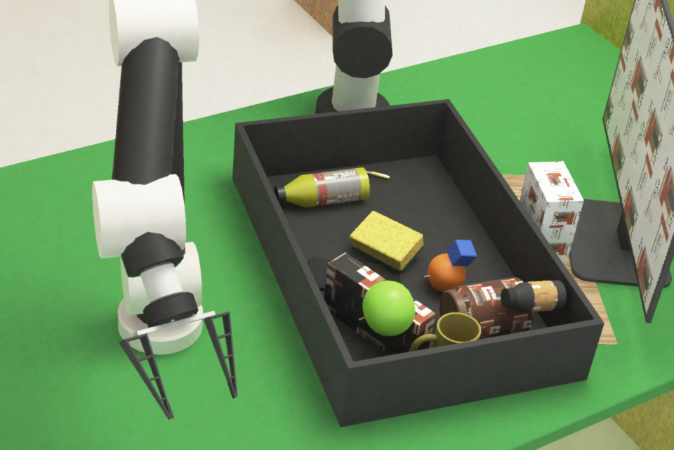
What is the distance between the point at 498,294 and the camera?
193.8cm

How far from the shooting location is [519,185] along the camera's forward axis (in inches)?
91.00

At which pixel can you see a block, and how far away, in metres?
(461, 253), 1.999 metres

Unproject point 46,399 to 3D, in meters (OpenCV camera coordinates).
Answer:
(-0.414, 0.249, 1.808)

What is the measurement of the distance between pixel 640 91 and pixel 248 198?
2.232 ft

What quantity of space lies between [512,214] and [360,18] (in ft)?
1.49

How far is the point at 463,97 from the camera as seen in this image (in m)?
2.53

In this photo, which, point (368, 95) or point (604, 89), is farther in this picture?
point (604, 89)

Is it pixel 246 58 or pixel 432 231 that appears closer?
pixel 432 231

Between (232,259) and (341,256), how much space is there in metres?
0.22

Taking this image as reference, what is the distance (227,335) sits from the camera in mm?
1647

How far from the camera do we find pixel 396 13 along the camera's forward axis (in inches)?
179.56

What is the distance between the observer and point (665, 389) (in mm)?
1965

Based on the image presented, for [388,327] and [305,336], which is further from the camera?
[305,336]

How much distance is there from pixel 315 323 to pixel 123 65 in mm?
479

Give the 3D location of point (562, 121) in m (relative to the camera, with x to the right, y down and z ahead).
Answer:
(0.442, -0.202, 2.490)

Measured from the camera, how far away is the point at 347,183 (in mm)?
2184

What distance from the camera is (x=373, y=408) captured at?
1816 mm
